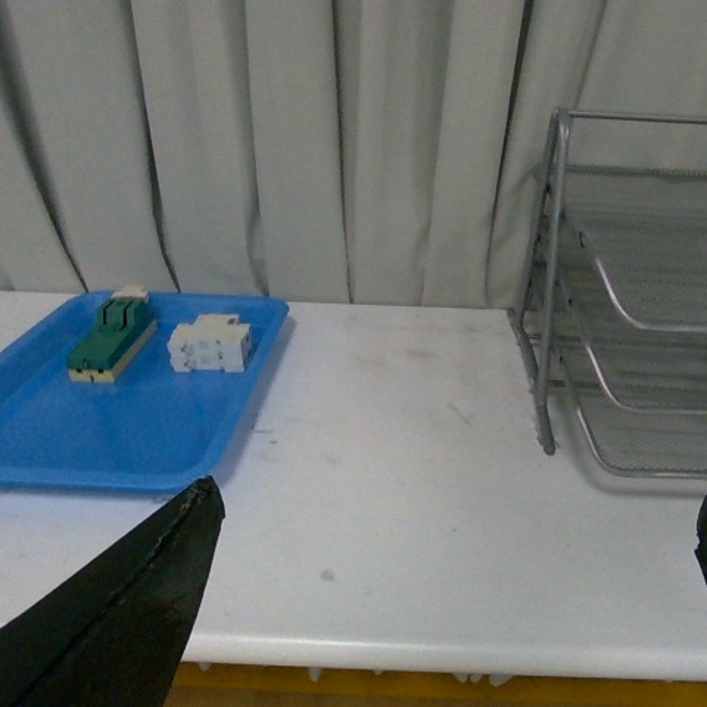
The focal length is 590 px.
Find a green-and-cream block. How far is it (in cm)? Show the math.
Pixel: (111, 338)
Edges: (94, 324), (134, 357)
Apparent size = sqrt((134 - 94)^2 + (357 - 324)^2) = 52 px
Physical size: about 5.7 cm
Depth = focal length * physical size / apparent size = 590 * 5.7 / 52 = 64.7 cm
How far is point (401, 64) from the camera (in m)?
0.592
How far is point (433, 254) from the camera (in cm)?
70.4
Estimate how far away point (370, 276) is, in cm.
73.4
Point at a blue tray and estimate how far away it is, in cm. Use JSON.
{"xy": [15, 429], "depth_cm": 52.6}
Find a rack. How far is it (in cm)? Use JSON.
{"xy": [554, 296], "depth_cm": 51.9}
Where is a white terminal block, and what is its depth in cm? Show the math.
Pixel: (211, 343)
Edges: (167, 343), (252, 343)
Apparent size = 252 - 167 = 85 px
Physical size: about 8.6 cm
Depth = focal length * physical size / apparent size = 590 * 8.6 / 85 = 59.7 cm
